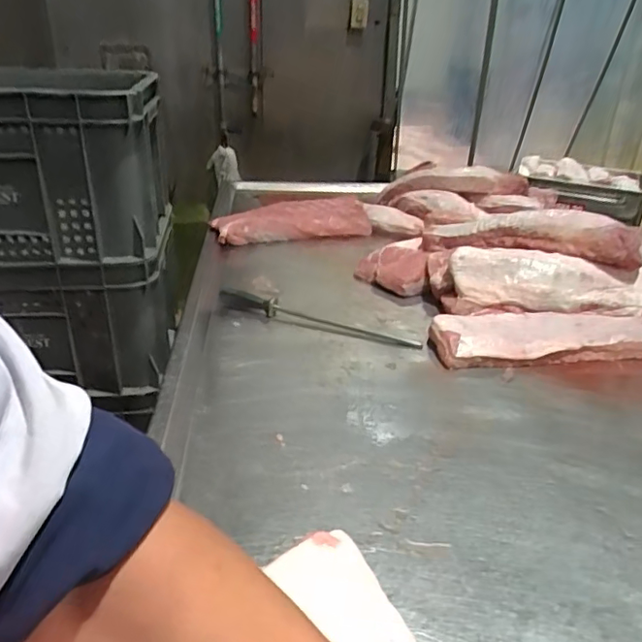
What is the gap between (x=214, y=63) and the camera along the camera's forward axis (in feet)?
7.927

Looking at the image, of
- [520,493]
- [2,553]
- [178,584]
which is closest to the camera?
[2,553]

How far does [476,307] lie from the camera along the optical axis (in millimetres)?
1108

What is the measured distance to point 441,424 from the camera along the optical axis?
847mm

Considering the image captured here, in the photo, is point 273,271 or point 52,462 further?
point 273,271

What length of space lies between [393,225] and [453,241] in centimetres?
36.3

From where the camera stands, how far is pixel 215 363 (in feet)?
3.078

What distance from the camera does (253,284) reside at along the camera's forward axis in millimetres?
1227

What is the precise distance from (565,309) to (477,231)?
27.3cm

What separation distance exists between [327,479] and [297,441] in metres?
0.086

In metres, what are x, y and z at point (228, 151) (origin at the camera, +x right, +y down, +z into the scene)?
(-0.421, -0.769, 2.548)

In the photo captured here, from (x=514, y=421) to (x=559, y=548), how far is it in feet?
0.803

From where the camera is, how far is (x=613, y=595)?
580mm

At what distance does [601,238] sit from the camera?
1.112m

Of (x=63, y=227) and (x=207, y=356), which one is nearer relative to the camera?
(x=63, y=227)

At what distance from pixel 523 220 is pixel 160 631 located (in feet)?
3.879

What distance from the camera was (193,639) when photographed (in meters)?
0.262

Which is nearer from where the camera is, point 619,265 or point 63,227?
point 63,227

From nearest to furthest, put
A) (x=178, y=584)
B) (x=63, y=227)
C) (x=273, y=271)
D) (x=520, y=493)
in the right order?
(x=178, y=584), (x=520, y=493), (x=63, y=227), (x=273, y=271)

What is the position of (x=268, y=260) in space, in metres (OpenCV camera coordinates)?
(-0.136, -0.156, 1.442)

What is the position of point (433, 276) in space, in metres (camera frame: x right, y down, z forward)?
(0.242, -0.095, 1.211)

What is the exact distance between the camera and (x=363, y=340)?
1057 millimetres

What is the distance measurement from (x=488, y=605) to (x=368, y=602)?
0.153m
